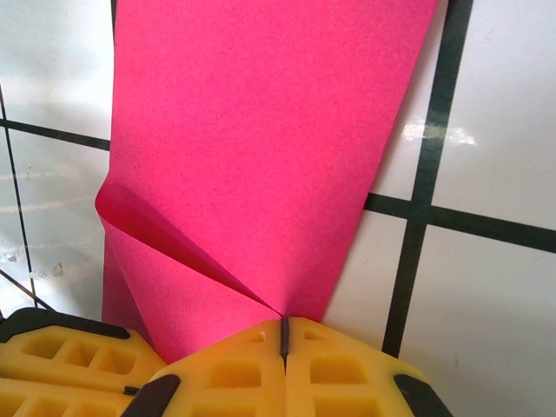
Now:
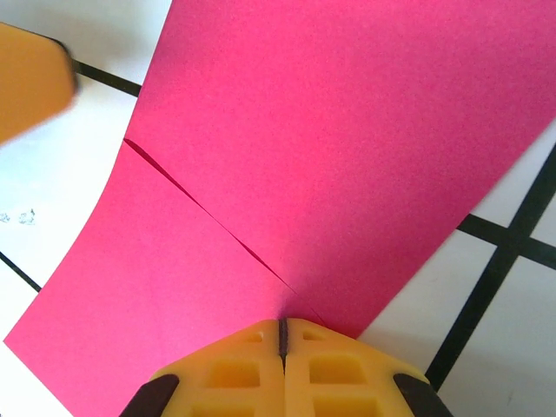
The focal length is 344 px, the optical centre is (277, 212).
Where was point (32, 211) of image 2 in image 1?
[60, 264]
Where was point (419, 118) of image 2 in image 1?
[313, 118]
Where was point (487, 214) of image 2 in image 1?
[390, 191]
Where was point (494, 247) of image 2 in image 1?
[405, 220]
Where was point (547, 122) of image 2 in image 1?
[414, 96]
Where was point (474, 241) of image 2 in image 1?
[388, 219]
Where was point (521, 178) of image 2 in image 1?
[408, 152]
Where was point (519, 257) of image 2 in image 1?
[428, 226]
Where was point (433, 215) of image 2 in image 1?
[347, 202]
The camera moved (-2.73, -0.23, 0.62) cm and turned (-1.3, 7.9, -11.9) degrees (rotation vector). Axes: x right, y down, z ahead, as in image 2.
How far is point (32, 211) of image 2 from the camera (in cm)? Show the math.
In image 1: (60, 264)
Lens distortion: small
Corrected for the turn = (60, 264) rotated by (1.3, -7.9, 11.9) degrees = (-19, 205)
Shift in x = -19 − 32 = -51 px
Pixels from centre = -19 − 277 = -296 px
Depth = (focal length × move right − pixels from centre × move ahead) ÷ shift = (344 × (-2.73) − (-296) × 0.62) ÷ (-51) = (-939.12 − (-183.52)) ÷ (-51) = -755.6 ÷ (-51) = 14.8 cm
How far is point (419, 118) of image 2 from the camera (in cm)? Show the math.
In image 1: (313, 118)
Lens distortion: small
Corrected for the turn = (313, 118) rotated by (1.3, -7.9, 11.9) degrees = (285, 115)
Shift in x = 285 − 419 = -134 px
Pixels from centre = 285 − 277 = 8 px
Depth = (focal length × move right − pixels from centre × move ahead) ÷ shift = (344 × (-2.73) − 8 × 0.62) ÷ (-134) = (-939.12 − 4.96) ÷ (-134) = -944.08 ÷ (-134) = 7.0 cm
